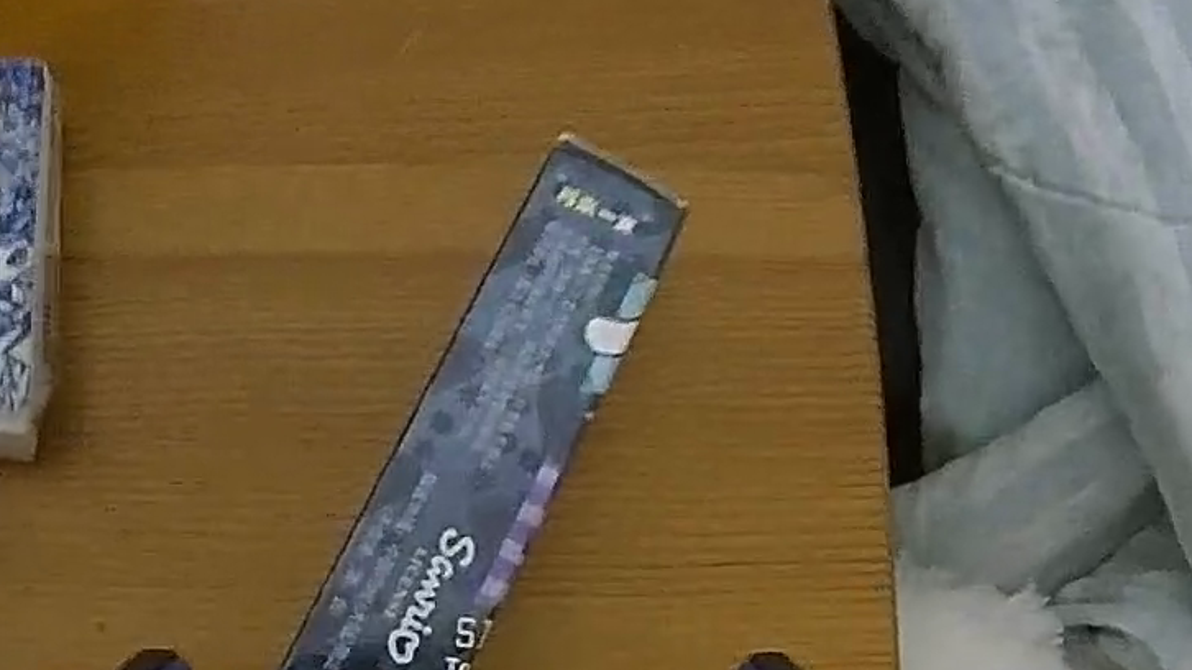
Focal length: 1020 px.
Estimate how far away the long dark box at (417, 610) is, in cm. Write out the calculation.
Actual size ≈ 2.5 cm
Opposite edges: (333, 568), (483, 643)
Size in the image = √((483 − 333)² + (643 − 568)²) = 168 px
Distance from the camera = focal length × actual size / size in the image = 1020 × 2.5 / 168 = 15.2 cm
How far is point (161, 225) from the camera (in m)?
0.171
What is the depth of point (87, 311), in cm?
16.6
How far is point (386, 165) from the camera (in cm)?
17.8
